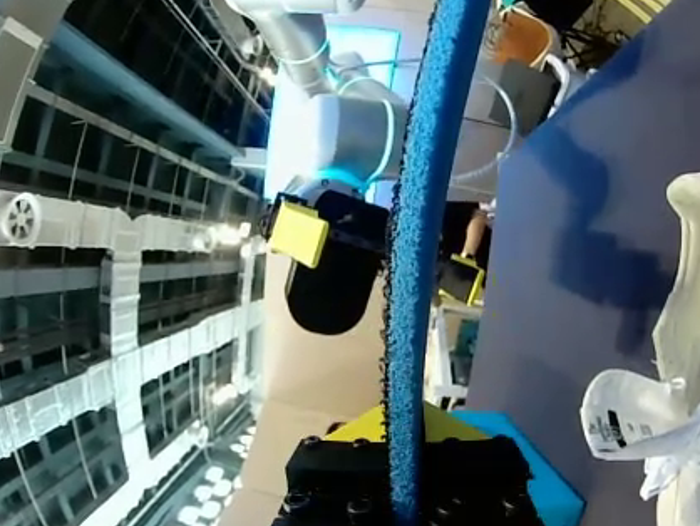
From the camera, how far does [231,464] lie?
546.0cm

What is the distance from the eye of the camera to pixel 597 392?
16.0 centimetres

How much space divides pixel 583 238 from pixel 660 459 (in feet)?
1.27

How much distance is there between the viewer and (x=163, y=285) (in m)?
4.85

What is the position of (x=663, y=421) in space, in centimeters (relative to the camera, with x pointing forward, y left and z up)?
(13.7, -18.8, -10.0)

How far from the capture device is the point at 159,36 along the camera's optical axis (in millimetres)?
3358

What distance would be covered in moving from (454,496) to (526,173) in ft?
2.72

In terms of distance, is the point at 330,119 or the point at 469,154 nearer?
the point at 330,119

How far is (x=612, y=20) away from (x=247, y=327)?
698.9 centimetres

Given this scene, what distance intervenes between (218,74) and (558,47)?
17.392 feet

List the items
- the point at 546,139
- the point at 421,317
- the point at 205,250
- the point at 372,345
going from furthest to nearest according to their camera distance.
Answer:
1. the point at 205,250
2. the point at 372,345
3. the point at 546,139
4. the point at 421,317

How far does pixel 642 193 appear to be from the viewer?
311 millimetres

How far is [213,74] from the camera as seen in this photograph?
15.830ft

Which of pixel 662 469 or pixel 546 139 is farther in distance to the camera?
pixel 546 139

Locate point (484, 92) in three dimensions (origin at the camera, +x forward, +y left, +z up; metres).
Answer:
(1.902, -0.798, 1.067)

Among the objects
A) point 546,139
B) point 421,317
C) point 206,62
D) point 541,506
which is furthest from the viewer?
point 206,62

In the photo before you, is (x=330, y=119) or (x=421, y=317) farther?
(x=330, y=119)

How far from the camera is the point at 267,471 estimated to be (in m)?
2.14

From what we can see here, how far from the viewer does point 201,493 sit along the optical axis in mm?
4771

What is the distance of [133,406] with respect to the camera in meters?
3.90

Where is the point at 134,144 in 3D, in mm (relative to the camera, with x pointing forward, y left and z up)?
(3907, 2926, 1535)

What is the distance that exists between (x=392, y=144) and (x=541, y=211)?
40.9 centimetres

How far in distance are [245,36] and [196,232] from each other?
329.9cm
